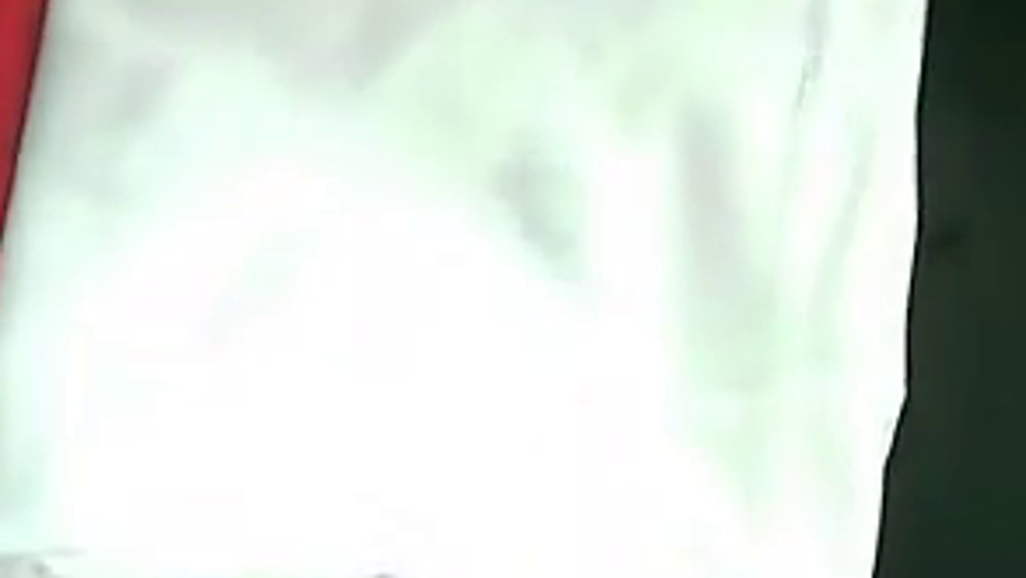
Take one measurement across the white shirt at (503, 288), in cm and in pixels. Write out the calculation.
True size ~ 17.3 cm
Opposite edges: (2, 239), (905, 328)
Size in the image = sqrt((905 - 2)**2 + (328 - 239)**2) = 907 px
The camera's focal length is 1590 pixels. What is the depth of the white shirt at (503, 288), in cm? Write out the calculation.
Distance = focal length * true size / size in the image = 1590 * 17.3 / 907 = 30.3 cm
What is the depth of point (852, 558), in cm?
29.9
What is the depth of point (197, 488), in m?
0.279
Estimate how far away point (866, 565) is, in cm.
30.0
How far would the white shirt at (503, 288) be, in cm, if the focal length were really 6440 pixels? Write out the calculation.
Distance = focal length * true size / size in the image = 6440 * 17.3 / 907 = 122.8 cm
